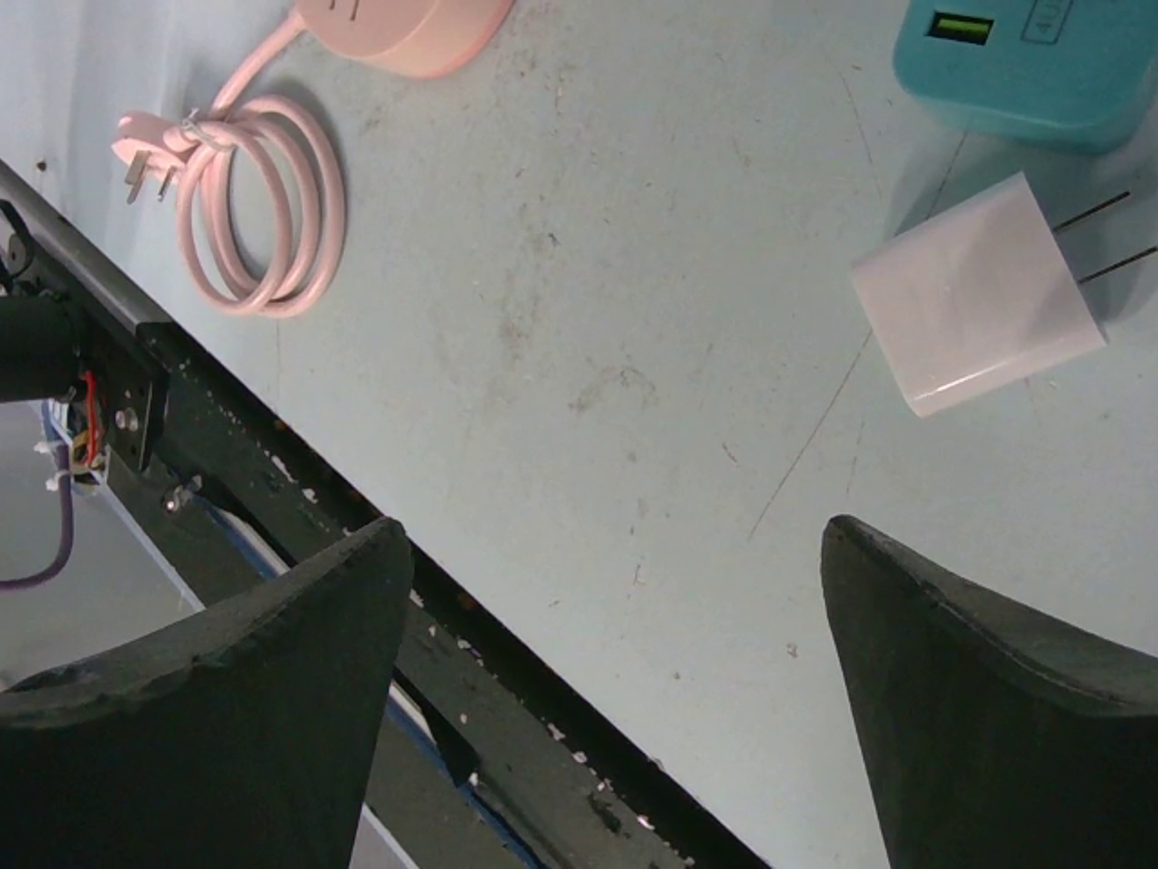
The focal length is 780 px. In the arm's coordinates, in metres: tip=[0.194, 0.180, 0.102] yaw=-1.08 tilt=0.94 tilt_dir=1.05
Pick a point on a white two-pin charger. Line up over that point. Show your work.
White two-pin charger: pixel (979, 296)
Going straight down, the gripper lands at: (812, 459)
Gap right in the picture ≈ 0.049 m
Gap up in the picture ≈ 0.044 m
Picture right, in the arm's axes = (cos(yaw), sin(yaw)) = (cos(-1.08), sin(-1.08)) = (0.471, -0.882)
Picture up, in the arm's axes = (-sin(yaw), cos(yaw)) = (0.882, 0.471)
Move = gap right * picture right + gap up * picture up = 0.049 * (0.471, -0.882) + 0.044 * (0.882, 0.471) = (0.062, -0.022) m
New position = tip + move = (0.194, 0.180) + (0.062, -0.022) = (0.256, 0.158) m
Length of the move = sqrt(0.062^2 + (-0.022)^2) = 0.066 m
Lined up already (within 0.02 m)? 0.066 >= 0.02, so no
